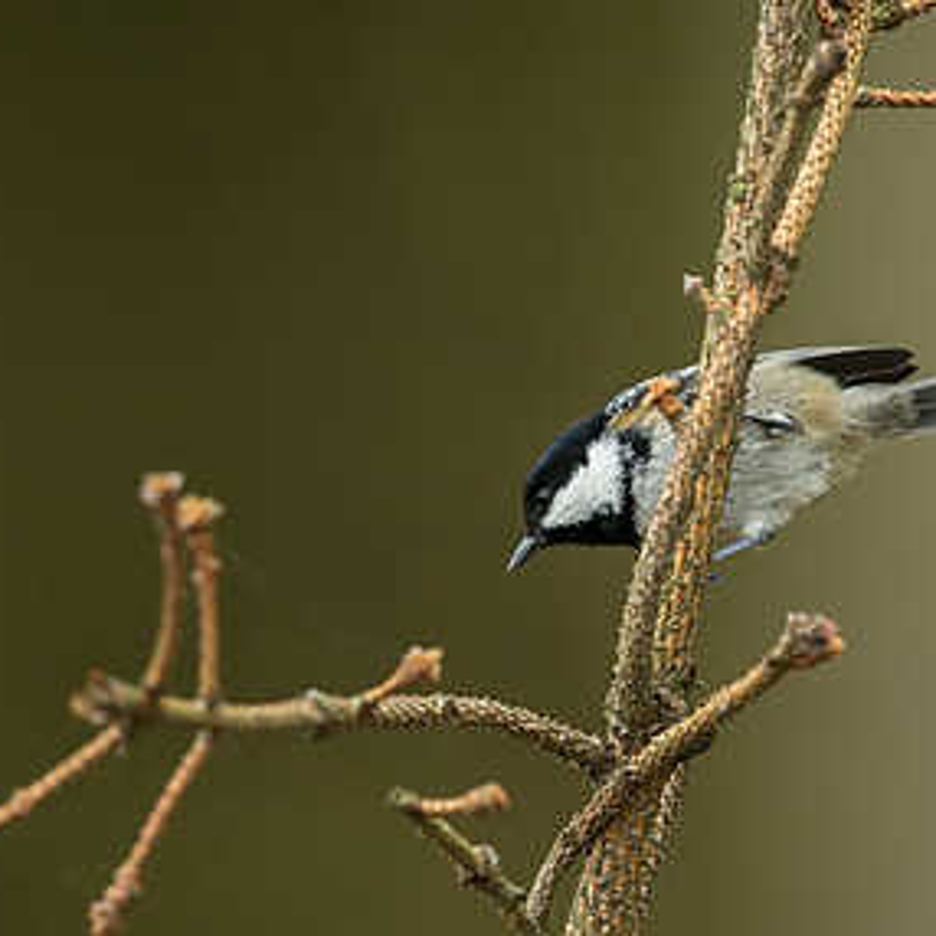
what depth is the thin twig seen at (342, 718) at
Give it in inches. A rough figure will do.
around 20 in

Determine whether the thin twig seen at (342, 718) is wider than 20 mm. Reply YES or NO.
NO

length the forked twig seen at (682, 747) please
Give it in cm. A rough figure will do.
around 9 cm

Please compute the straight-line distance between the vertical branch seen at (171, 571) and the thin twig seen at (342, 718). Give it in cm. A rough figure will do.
around 5 cm

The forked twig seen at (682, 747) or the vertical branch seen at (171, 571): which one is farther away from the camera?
the forked twig

